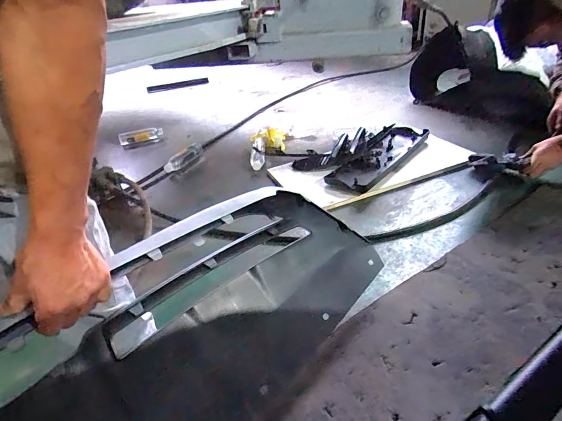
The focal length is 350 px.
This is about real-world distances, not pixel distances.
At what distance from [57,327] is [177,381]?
7.63 inches

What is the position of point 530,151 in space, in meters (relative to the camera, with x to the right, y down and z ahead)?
(0.741, -0.176, 1.039)

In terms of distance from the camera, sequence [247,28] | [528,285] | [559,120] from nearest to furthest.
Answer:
[528,285] < [559,120] < [247,28]

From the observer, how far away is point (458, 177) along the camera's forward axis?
1.140 m

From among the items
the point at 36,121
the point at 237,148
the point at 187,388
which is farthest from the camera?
the point at 237,148

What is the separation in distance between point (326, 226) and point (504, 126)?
983 mm

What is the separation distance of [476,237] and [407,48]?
3.192 feet

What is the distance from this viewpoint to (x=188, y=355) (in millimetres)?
531

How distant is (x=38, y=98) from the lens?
1.018 ft

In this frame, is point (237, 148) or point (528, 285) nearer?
point (528, 285)

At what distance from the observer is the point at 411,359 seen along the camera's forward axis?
0.599 m

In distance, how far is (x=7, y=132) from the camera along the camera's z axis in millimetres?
345

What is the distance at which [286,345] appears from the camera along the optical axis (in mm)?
587

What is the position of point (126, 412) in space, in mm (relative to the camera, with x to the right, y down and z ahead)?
(-209, 272, 471)

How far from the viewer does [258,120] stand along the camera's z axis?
6.419ft

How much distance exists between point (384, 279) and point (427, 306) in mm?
119

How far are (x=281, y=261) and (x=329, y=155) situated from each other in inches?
28.64

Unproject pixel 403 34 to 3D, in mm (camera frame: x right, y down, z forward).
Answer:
(499, -716, 1422)

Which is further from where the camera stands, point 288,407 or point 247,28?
point 247,28

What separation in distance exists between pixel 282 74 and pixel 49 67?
2.554 metres

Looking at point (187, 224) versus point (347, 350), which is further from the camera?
point (347, 350)

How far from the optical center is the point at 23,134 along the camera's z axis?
1.078 ft

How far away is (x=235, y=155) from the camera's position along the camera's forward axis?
167.8 cm
